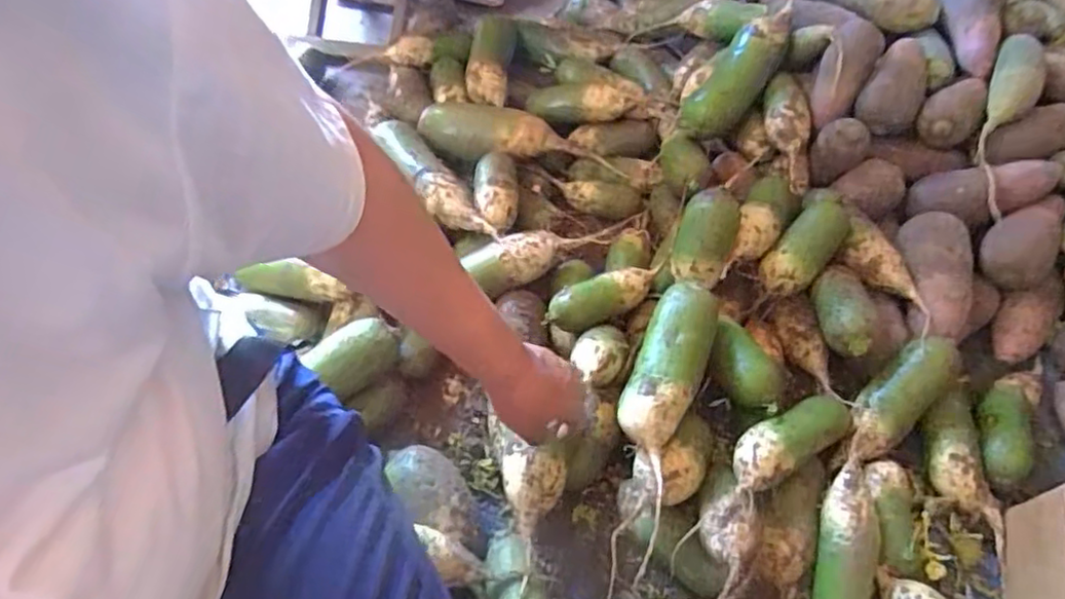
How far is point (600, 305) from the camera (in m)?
0.77
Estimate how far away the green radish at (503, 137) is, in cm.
97.0
